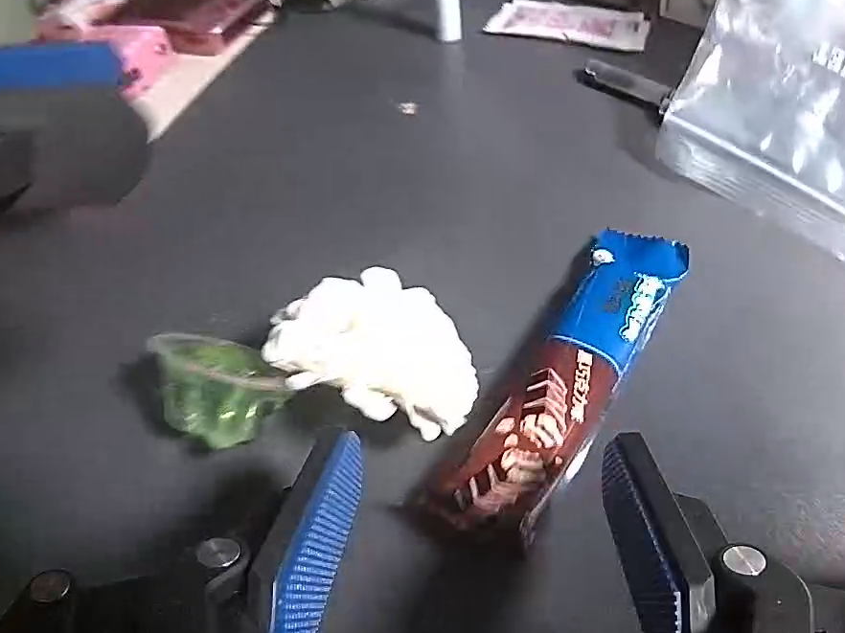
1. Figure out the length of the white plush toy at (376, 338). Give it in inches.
Around 2.1 inches.
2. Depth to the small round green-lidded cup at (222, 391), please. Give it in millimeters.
Around 138 millimeters.
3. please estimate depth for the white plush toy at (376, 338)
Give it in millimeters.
Around 145 millimeters.
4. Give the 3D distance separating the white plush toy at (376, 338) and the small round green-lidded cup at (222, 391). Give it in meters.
Around 0.042 meters.
